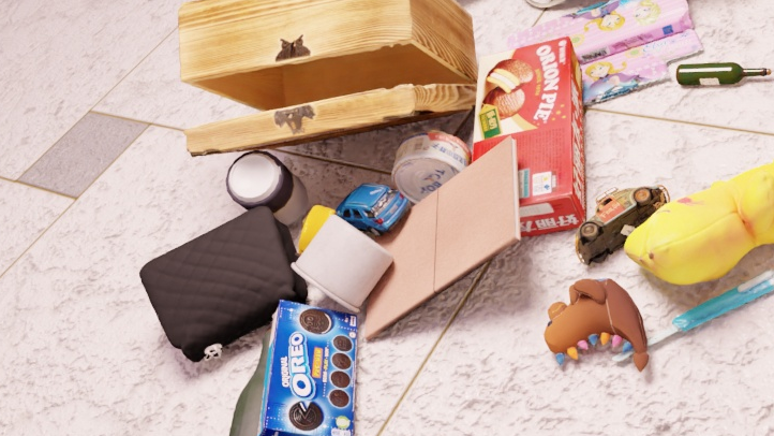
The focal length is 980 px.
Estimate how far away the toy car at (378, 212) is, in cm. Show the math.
Opposite edges: (352, 190), (396, 224)
True size ≈ 6.1 cm
Apparent size = sqrt((396 - 352)^2 + (224 - 190)^2) = 56 px
Depth = focal length * true size / apparent size = 980 * 6.1 / 56 = 106.8 cm
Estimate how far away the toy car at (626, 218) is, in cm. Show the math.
Opposite edges: (583, 263), (660, 185)
True size ≈ 10.9 cm
Apparent size = sqrt((660 - 583)^2 + (263 - 185)^2) = 110 px
Depth = focal length * true size / apparent size = 980 * 10.9 / 110 = 97.1 cm
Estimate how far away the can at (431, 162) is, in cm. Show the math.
Opposite edges: (395, 187), (459, 138)
True size ≈ 8.9 cm
Apparent size = sqrt((459 - 395)^2 + (187 - 138)^2) = 81 px
Depth = focal length * true size / apparent size = 980 * 8.9 / 81 = 107.7 cm
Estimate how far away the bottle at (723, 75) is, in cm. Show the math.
Opposite edges: (675, 75), (771, 72)
True size ≈ 10.8 cm
Apparent size = sqrt((771 - 675)^2 + (75 - 72)^2) = 96 px
Depth = focal length * true size / apparent size = 980 * 10.8 / 96 = 110.2 cm
